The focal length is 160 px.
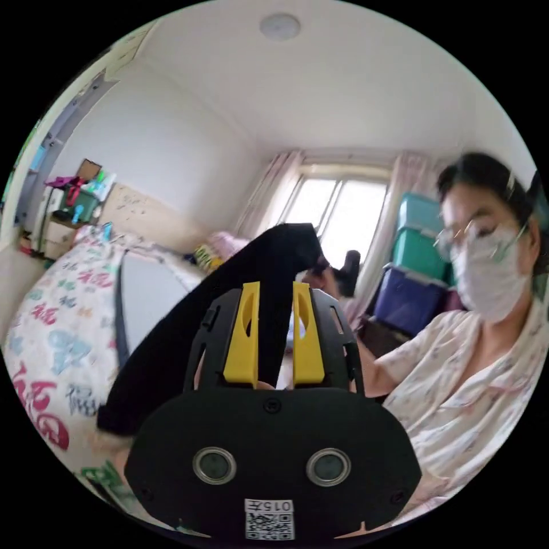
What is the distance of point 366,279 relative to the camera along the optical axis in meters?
1.53

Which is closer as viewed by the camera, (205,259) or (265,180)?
(205,259)

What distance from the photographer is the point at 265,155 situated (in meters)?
2.94

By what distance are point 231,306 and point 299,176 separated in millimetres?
3351

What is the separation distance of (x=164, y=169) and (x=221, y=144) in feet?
3.75

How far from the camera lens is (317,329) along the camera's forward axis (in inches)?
3.23

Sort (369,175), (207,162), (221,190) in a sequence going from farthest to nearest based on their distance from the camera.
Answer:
(221,190) → (207,162) → (369,175)

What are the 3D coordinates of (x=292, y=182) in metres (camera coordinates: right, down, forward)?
(0.288, -1.826, 2.698)

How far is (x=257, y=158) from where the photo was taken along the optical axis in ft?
9.42

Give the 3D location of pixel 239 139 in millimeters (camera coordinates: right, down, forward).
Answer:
(-748, -2743, 2397)

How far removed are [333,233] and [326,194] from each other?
76.6 centimetres

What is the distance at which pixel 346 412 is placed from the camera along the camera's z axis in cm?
4.2

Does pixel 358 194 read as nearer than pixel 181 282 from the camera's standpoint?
No

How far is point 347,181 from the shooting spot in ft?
7.13

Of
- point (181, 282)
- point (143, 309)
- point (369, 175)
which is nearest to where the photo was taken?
point (143, 309)

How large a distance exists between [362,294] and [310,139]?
8.623 feet

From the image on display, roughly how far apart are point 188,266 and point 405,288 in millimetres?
2539

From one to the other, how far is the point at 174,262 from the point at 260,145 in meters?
2.87

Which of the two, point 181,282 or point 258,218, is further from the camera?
point 258,218

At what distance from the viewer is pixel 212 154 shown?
225.2 centimetres

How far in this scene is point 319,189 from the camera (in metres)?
2.51

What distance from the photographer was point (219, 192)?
271.5 centimetres

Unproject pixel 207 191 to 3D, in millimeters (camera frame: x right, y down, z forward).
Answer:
(-1283, -1622, 2547)
